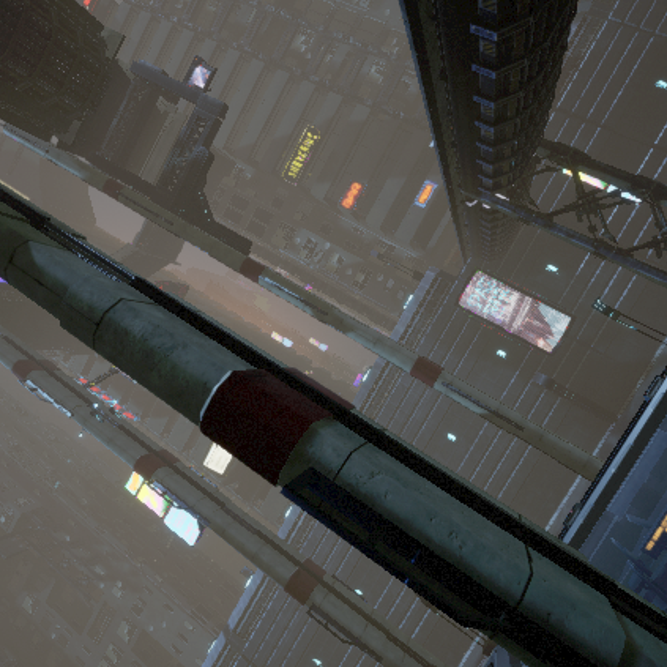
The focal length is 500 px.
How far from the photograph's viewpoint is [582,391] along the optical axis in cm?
3040

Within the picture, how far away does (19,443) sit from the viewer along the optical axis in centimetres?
6707

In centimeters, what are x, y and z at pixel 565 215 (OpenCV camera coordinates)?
(1424, -728, 3112)

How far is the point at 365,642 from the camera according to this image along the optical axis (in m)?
20.5

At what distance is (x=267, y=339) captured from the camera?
2465 inches

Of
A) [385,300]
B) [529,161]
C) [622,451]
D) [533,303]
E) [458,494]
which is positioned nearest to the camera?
[458,494]

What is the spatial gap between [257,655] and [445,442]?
20008mm

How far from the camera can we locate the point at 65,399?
25.5 metres

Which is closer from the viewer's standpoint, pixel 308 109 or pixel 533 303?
pixel 533 303

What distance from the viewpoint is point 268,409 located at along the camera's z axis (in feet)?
18.0

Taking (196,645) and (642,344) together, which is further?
(196,645)

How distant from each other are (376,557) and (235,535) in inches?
788

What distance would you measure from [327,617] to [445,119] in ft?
62.7

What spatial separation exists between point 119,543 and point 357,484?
62075 mm

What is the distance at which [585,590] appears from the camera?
5.09m

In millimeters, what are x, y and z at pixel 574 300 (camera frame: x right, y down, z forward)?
(14520, -2002, 30555)

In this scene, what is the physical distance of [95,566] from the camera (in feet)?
185

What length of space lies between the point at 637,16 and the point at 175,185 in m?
29.0

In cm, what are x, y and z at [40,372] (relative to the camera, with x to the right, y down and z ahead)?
(-1551, 208, 2650)

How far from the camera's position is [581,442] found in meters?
30.3

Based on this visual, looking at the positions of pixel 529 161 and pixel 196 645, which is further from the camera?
pixel 196 645

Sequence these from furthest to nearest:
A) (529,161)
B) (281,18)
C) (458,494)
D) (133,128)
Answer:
(281,18) → (133,128) → (529,161) → (458,494)

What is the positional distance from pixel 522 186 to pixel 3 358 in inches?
1051
